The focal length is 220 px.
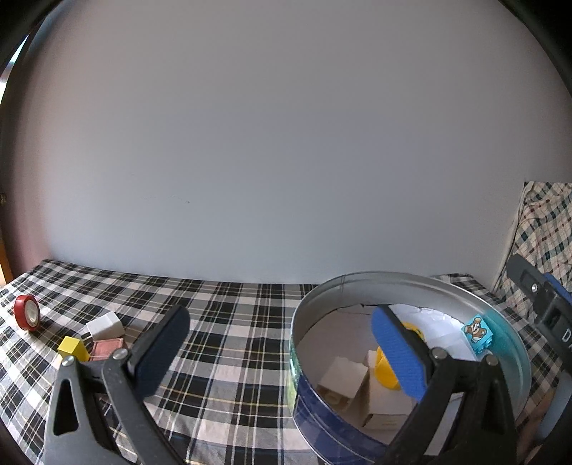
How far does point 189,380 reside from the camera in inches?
6.74

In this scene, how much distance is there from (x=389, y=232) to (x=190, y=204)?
0.342 m

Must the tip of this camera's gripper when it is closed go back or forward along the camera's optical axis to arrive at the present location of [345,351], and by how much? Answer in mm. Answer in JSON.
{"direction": "forward", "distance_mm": 84}

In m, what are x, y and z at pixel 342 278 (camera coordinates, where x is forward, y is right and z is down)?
(0.258, 0.078, 0.040)

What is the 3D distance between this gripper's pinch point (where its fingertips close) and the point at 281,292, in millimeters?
222

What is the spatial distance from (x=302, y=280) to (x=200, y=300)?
0.573ft

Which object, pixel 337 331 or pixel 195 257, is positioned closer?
pixel 337 331

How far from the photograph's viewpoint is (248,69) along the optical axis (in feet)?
0.855

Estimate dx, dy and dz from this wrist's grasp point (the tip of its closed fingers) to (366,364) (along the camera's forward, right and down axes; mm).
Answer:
(36, 80, 74)

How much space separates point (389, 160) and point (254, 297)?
1.022 ft

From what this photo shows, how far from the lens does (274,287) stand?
0.364 meters

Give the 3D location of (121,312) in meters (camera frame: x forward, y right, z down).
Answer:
(0.249, -0.230, 0.099)

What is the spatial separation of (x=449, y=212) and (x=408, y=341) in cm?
41.2

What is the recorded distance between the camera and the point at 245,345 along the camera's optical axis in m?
0.230

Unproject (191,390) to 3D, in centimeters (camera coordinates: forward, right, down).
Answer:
(16.1, -8.2, 13.6)

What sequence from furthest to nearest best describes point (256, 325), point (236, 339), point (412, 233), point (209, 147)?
point (412, 233), point (209, 147), point (256, 325), point (236, 339)

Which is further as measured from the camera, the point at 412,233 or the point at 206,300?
the point at 412,233

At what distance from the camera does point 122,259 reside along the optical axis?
360 millimetres

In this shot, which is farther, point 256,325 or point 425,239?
point 425,239

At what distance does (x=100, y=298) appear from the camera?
0.878 feet

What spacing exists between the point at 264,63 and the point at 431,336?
1.528 ft

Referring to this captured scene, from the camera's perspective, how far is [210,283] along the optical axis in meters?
0.361

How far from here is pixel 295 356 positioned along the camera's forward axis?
13.6cm

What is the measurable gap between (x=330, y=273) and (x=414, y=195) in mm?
210

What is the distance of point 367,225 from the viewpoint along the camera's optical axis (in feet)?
1.139

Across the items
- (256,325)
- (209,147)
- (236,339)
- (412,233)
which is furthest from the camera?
(412,233)

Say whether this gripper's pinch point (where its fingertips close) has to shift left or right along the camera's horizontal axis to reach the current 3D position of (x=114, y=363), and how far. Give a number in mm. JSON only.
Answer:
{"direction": "left", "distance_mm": 57}
